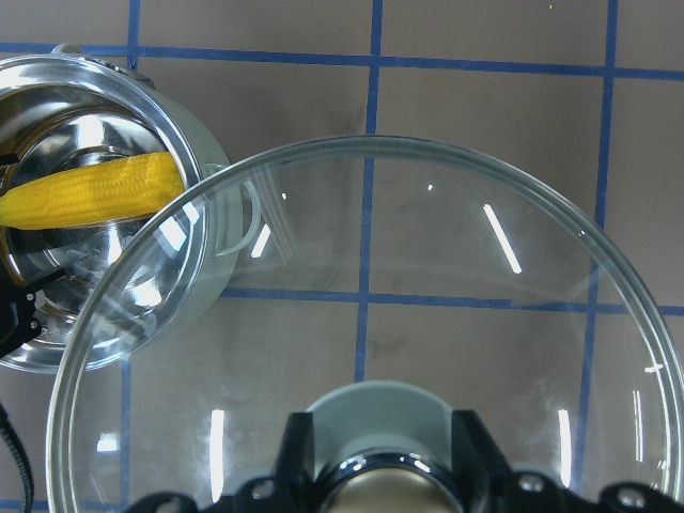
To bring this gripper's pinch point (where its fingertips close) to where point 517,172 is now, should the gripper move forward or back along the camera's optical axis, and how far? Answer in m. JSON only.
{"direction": "forward", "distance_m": 0.035}

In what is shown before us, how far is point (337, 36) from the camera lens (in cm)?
49.0

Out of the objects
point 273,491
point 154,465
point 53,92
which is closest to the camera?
point 273,491

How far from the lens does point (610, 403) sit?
49.8 centimetres

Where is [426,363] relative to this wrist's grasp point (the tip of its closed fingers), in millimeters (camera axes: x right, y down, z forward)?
(71, 55, 354)

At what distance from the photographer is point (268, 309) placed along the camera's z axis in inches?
20.18

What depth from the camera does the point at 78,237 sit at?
463 mm

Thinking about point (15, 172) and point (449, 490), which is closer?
point (449, 490)

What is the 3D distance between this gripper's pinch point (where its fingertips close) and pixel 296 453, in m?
0.04

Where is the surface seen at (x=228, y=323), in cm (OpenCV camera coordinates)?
(-12.3, 7.2, 50.5)

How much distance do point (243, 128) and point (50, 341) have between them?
10.15 inches

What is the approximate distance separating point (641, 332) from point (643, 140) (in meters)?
0.39

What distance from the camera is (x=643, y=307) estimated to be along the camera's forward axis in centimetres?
18.9

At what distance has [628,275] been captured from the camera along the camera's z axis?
0.19 meters

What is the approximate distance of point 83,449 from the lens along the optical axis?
193 millimetres

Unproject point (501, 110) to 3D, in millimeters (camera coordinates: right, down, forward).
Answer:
(154, -143, 497)

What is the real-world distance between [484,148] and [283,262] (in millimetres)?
232

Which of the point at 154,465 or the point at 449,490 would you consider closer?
the point at 449,490

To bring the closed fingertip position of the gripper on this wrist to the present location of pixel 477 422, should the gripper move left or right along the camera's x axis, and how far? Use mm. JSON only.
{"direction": "right", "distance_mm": 27}

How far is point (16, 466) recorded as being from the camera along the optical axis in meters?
0.52

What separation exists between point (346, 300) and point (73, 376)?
0.34m

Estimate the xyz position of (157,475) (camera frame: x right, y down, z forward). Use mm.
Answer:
(-187, 217, 482)

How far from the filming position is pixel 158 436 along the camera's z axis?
49.1 centimetres

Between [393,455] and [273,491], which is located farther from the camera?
[393,455]

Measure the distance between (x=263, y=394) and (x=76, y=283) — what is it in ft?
0.69

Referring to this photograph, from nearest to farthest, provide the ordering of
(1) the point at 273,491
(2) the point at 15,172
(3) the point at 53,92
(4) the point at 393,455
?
(1) the point at 273,491 → (4) the point at 393,455 → (3) the point at 53,92 → (2) the point at 15,172

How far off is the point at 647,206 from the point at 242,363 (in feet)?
1.46
